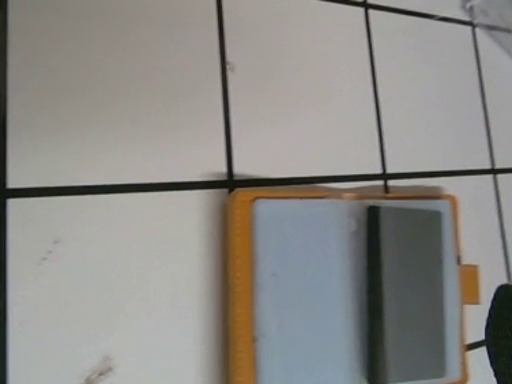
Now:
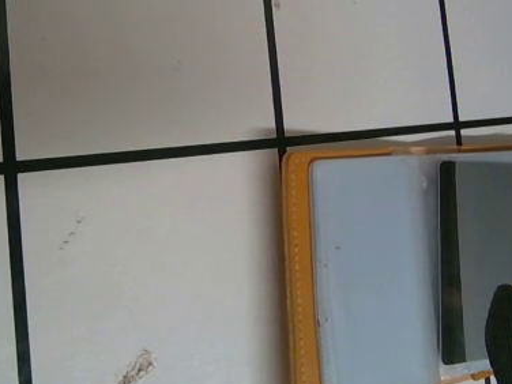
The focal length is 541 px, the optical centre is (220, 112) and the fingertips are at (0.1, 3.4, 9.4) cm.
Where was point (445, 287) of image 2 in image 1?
[370, 316]
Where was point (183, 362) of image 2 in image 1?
[138, 369]
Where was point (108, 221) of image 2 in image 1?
[81, 243]
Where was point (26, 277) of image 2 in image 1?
[8, 287]
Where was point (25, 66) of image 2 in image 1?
[20, 112]
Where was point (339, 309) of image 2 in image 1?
[275, 328]
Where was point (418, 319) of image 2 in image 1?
[345, 342]
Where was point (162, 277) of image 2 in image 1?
[124, 293]
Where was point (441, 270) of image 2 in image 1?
[367, 300]
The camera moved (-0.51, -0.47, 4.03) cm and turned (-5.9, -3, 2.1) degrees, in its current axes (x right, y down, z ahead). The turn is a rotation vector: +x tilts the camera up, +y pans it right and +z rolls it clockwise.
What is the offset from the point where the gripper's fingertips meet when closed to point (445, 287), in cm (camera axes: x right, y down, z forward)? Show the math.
Same point in image 1: (370, 316)
Lens distortion: small
Corrected for the turn = (370, 316) rotated by (5.9, 3, -2.1) degrees = (402, 251)
Parallax in x = 402 - 445 = -43 px
Pixels from centre = 402 - 220 = 182 px
Depth = (focal length * move right - pixels from centre * move ahead) / parallax = (541 * (-0.51) - 182 * 4.03) / (-43) = (-275.91 - 733.46) / (-43) = -1009.37 / (-43) = 23.5 cm
Right of the camera: about 9.9 cm
Down from the camera: about 7.7 cm
Offset = (right, down, depth) - fingertips = (9.9, 7.7, 23.5) - (0.1, 3.4, 9.4) = (9.8, 4.3, 14.1) cm
Would the fingertips close on that exact spot? no
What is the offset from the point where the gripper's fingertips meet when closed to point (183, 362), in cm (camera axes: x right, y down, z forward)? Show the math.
Same point in image 1: (138, 369)
Lens distortion: small
Corrected for the turn = (138, 369) rotated by (5.9, 3, -2.1) degrees = (178, 305)
Parallax in y = 305 - 362 = -57 px
Pixels from centre = 305 - 112 = 193 px
Depth = (focal length * move down - pixels from centre * move ahead) / parallax = (541 * (-0.47) - 193 * 4.03) / (-57) = (-254.27 - 777.79) / (-57) = -1032.06 / (-57) = 18.1 cm
Right of the camera = (x - centre x) * depth / focal length = (183 - 220) * 18.1 / 541 = -1.2 cm
Down from the camera = (y - centre y) * depth / focal length = (362 - 112) * 18.1 / 541 = 8.4 cm
Offset = (right, down, depth) - fingertips = (-1.2, 8.4, 18.1) - (0.1, 3.4, 9.4) = (-1.3, 5.0, 8.7) cm
Would the fingertips close on that exact spot? no
